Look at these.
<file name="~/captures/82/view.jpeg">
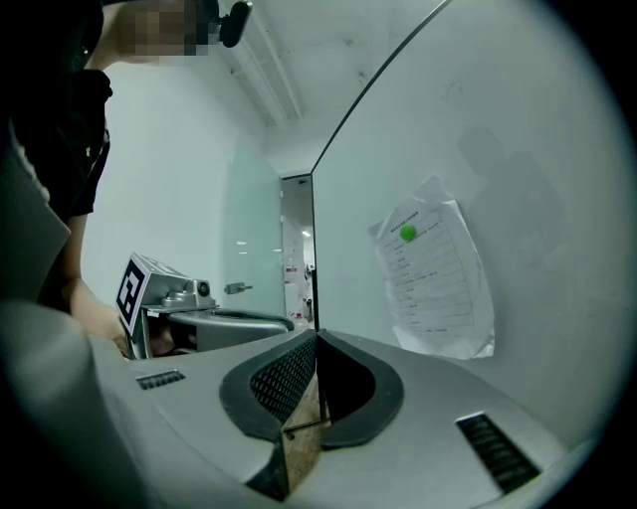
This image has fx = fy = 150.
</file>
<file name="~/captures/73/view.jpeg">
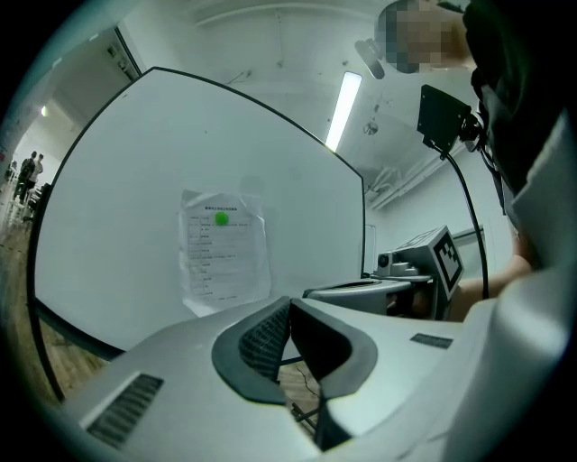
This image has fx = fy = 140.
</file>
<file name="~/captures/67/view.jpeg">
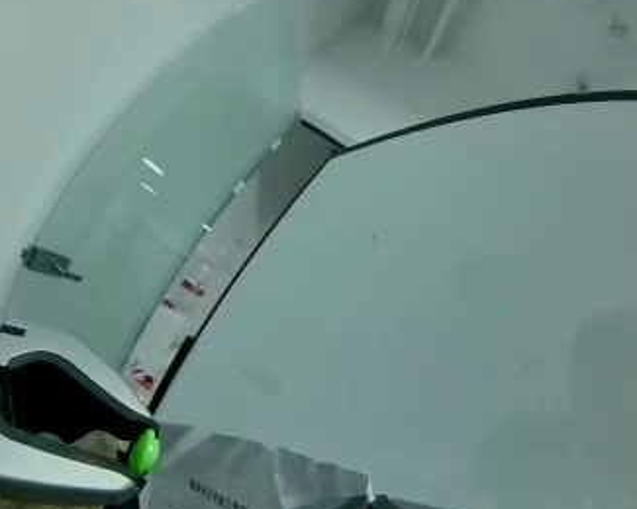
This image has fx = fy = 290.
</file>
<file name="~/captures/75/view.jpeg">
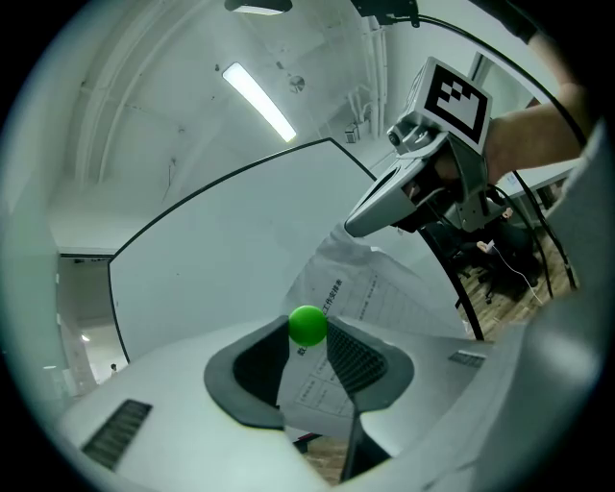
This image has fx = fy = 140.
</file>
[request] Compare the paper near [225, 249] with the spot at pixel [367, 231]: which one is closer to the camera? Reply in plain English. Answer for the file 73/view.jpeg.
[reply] It's the paper near [225, 249].
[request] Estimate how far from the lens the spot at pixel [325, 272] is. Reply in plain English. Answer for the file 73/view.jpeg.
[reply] The depth is 45.4 cm.
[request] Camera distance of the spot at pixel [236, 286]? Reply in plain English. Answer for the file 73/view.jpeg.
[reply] Estimated at 29.8 cm.
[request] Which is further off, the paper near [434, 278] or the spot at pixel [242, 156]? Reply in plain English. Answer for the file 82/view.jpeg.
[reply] The spot at pixel [242, 156], it's more distant.
